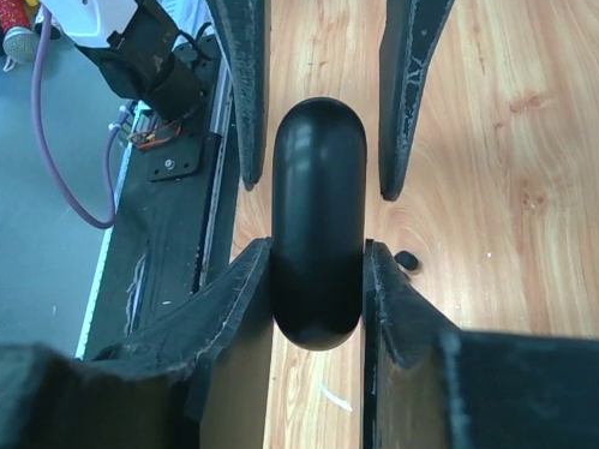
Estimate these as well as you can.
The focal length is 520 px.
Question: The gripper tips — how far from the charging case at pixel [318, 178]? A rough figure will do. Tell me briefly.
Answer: About 3 centimetres from the charging case.

